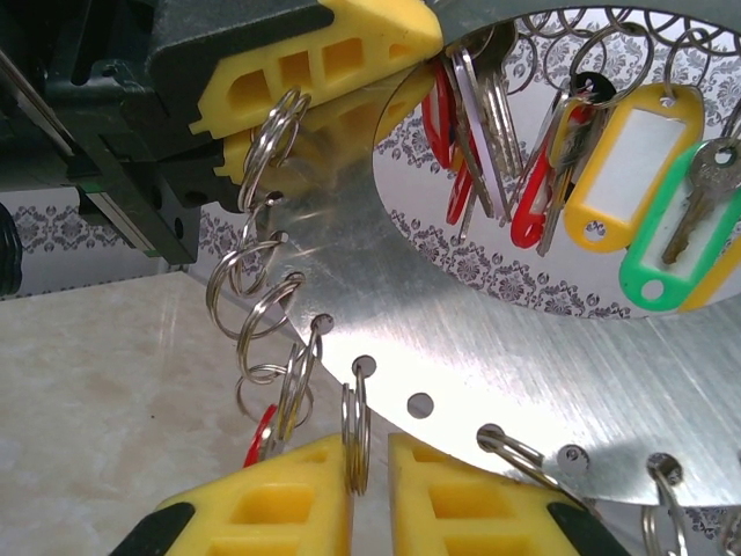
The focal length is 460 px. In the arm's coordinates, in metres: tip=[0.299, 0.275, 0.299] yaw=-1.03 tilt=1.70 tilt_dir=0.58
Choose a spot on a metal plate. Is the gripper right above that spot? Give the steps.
Metal plate: at (629, 390)
Going straight down, the gripper lands at: (373, 455)
Gap right in the picture ~ 0.034 m
Gap up in the picture ~ -0.013 m, ignoring height (the point only appears above the landing spot because of the viewpoint)
Picture right, in the arm's axes = (cos(yaw), sin(yaw)) = (cos(-1.03), sin(-1.03)) = (0.515, -0.857)
Picture up, in the arm's axes = (-sin(yaw), cos(yaw)) = (0.857, 0.515)
Move = gap right * picture right + gap up * picture up = 0.034 * (0.515, -0.857) + (-0.013) * (0.857, 0.515) = (0.006, -0.036) m
Target = tip + move = (0.299, 0.275) + (0.006, -0.036) = (0.305, 0.239) m
Length of the move = sqrt(0.006**2 + (-0.036)**2) = 0.036 m
Lined up (within 0.02 m)? 0.036 >= 0.02, so no
